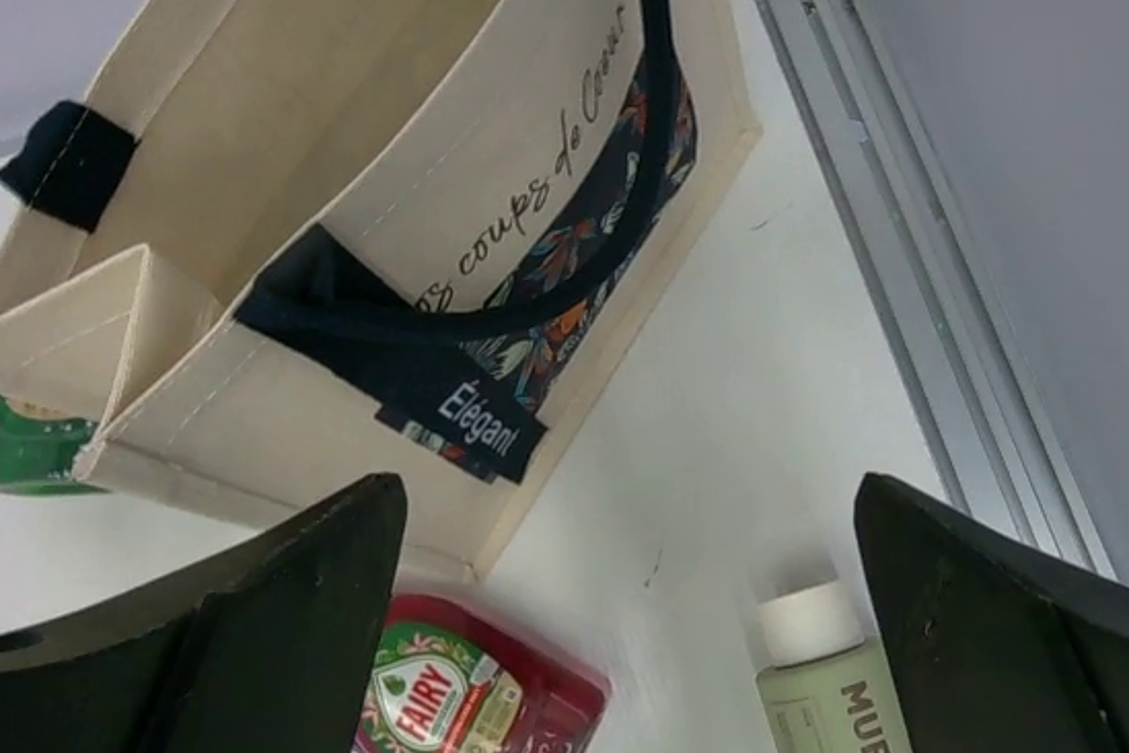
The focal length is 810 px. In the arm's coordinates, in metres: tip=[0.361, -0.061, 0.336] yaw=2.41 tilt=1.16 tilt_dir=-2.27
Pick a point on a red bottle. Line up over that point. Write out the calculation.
Red bottle: at (478, 719)
Spot straight below the gripper: (680, 586)
Offset right in the image ~ -0.101 m
Offset up in the image ~ -0.066 m
Image right, in the arm's axes = (cos(yaw), sin(yaw)) = (cos(2.41), sin(2.41)) = (-0.744, 0.668)
Image up, in the arm's axes = (-sin(yaw), cos(yaw)) = (-0.668, -0.744)
Move = offset right * image right + offset up * image up = -0.101 * (-0.744, 0.668) + (-0.066) * (-0.668, -0.744) = (0.119, -0.018) m
New position = tip + move = (0.361, -0.061) + (0.119, -0.018) = (0.480, -0.079) m
Length of the move = sqrt(0.119**2 + (-0.018)**2) = 0.120 m
Lined up to begin with (within 0.02 m)? 0.120 >= 0.02, so no
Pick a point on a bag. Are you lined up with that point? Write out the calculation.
Bag: at (365, 180)
Spot straight below the gripper: (680, 586)
Offset right in the image ~ -0.081 m
Offset up in the image ~ 0.102 m
Image right, in the arm's axes = (cos(yaw), sin(yaw)) = (cos(2.41), sin(2.41)) = (-0.744, 0.668)
Image up, in the arm's axes = (-sin(yaw), cos(yaw)) = (-0.668, -0.744)
Move = offset right * image right + offset up * image up = -0.081 * (-0.744, 0.668) + 0.102 * (-0.668, -0.744) = (-0.008, -0.130) m
New position = tip + move = (0.361, -0.061) + (-0.008, -0.130) = (0.353, -0.191) m
Length of the move = sqrt((-0.008)**2 + (-0.130)**2) = 0.130 m
Lined up (within 0.02 m)? 0.130 >= 0.02, so no
